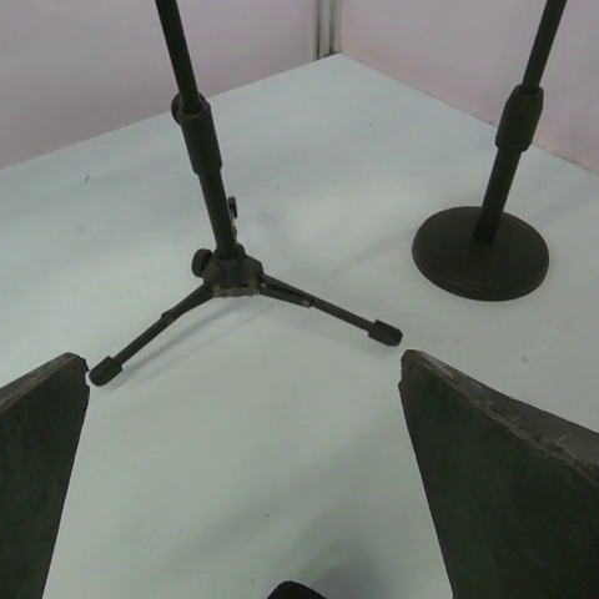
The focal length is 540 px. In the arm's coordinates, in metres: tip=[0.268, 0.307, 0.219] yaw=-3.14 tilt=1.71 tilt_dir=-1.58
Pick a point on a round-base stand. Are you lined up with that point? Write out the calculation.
Round-base stand: pixel (494, 271)
Going straight down, the gripper lands: below the image
Gap right in the image: about 0.190 m
Gap up in the image: about 0.238 m
Image right, in the arm's axes = (cos(yaw), sin(yaw)) = (cos(-3.14), sin(-3.14)) = (-1.000, -0.002)
Image up, in the arm's axes = (-sin(yaw), cos(yaw)) = (0.002, -1.000)
Move = gap right * image right + gap up * image up = 0.190 * (-1.000, -0.002) + 0.238 * (0.002, -1.000) = (-0.190, -0.238) m
New position = tip + move = (0.268, 0.307) + (-0.190, -0.238) = (0.078, 0.069) m
Length of the move = sqrt((-0.190)^2 + (-0.238)^2) = 0.305 m
Lined up (within 0.02 m)? 0.305 >= 0.02, so no
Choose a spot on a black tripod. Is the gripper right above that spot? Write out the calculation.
Black tripod: pixel (230, 273)
Going straight down, the gripper lands: below the image
Gap right in the image: about -0.020 m
Gap up in the image: about 0.193 m
Image right, in the arm's axes = (cos(yaw), sin(yaw)) = (cos(-3.14), sin(-3.14)) = (-1.000, -0.002)
Image up, in the arm's axes = (-sin(yaw), cos(yaw)) = (0.002, -1.000)
Move = gap right * image right + gap up * image up = -0.020 * (-1.000, -0.002) + 0.193 * (0.002, -1.000) = (0.020, -0.193) m
New position = tip + move = (0.268, 0.307) + (0.020, -0.193) = (0.288, 0.114) m
Length of the move = sqrt(0.020^2 + (-0.193)^2) = 0.194 m
Lined up (within 0.02 m)? 0.194 >= 0.02, so no
